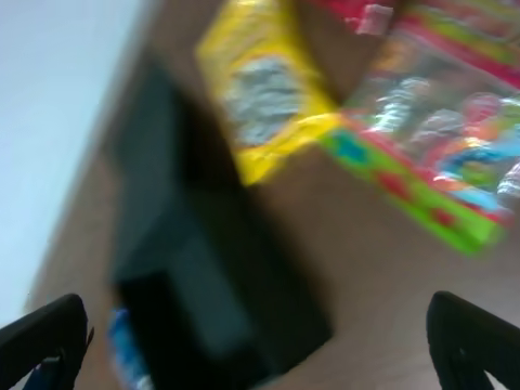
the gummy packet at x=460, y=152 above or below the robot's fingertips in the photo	Above
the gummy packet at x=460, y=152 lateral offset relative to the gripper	Right by 13 centimetres
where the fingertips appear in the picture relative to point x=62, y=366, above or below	Above
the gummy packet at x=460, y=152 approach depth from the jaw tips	14 centimetres
